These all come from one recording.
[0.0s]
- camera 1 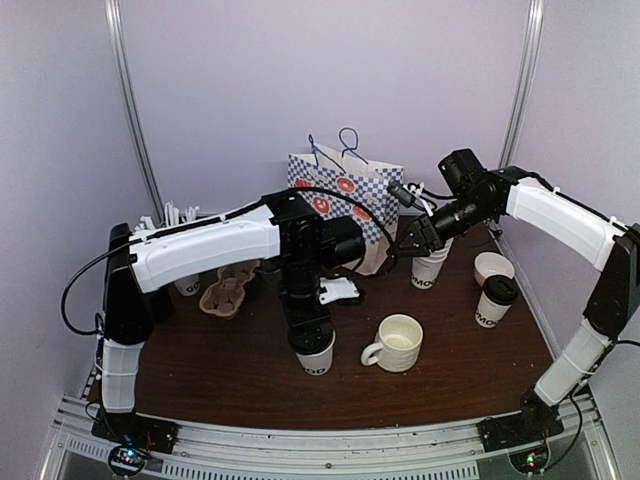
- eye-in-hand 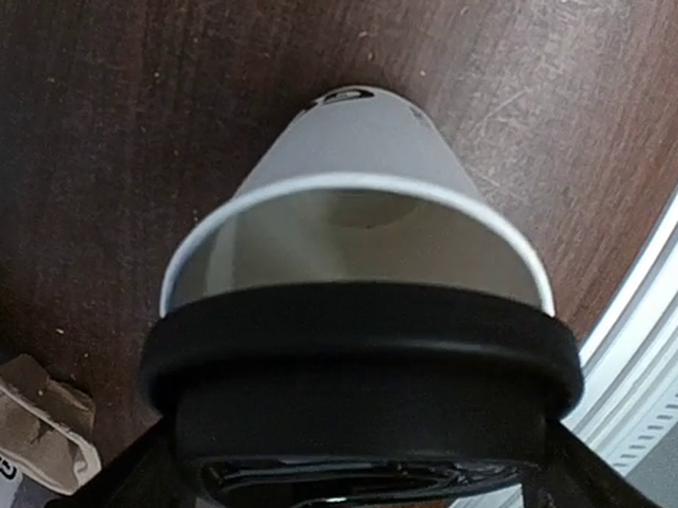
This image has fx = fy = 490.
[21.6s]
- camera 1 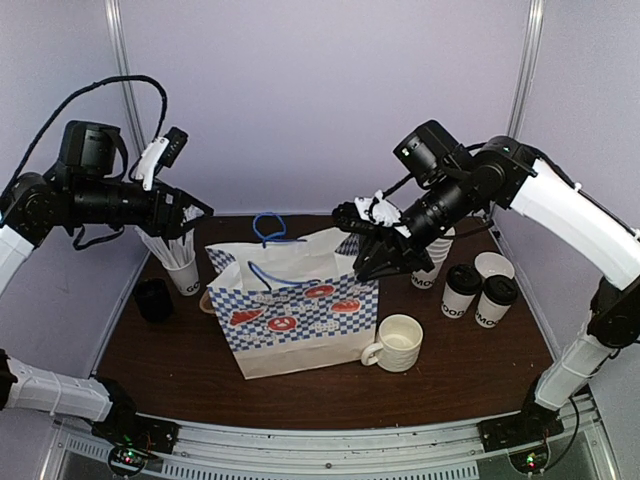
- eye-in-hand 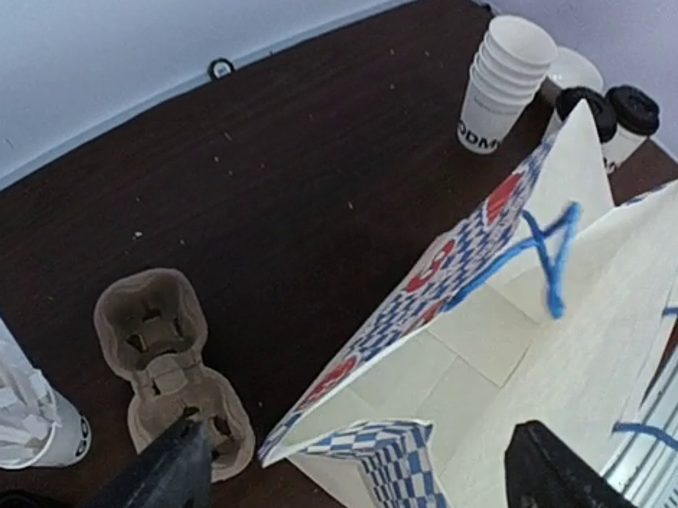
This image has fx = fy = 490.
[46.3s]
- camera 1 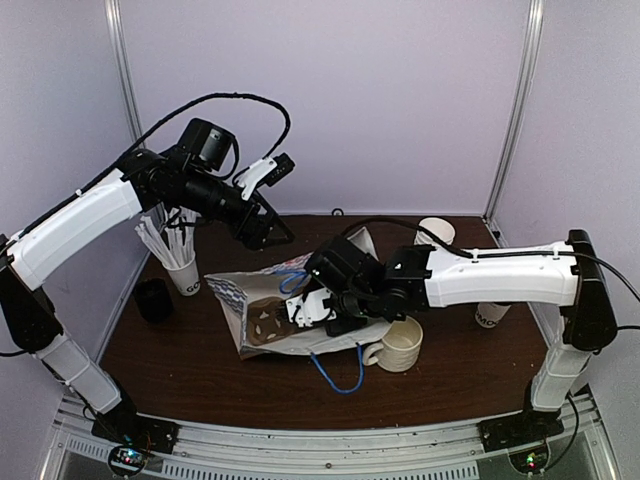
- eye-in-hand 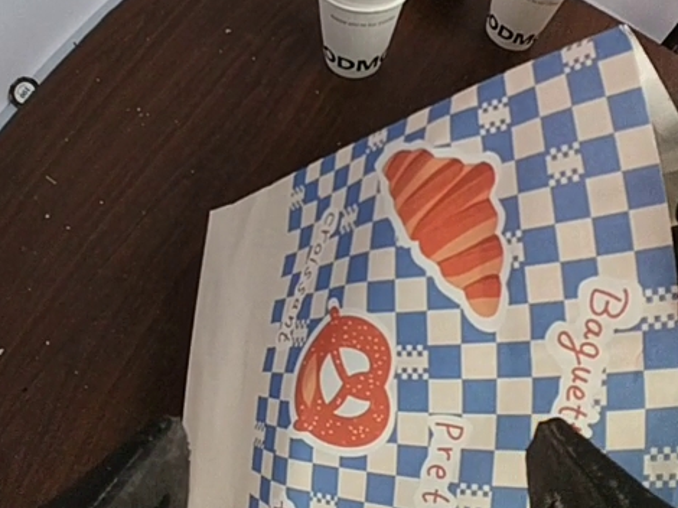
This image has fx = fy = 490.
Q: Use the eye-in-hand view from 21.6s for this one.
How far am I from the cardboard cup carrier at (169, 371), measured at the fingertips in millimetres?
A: Around 363 millimetres to the cardboard cup carrier at (169, 371).
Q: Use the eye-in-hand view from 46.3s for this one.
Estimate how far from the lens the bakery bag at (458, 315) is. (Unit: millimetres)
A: That's 190 millimetres.
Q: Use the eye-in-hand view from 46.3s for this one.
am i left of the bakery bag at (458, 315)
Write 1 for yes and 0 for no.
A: 1
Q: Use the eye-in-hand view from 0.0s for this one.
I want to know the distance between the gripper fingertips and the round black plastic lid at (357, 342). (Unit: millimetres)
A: The fingertips are 44 millimetres from the round black plastic lid at (357, 342).
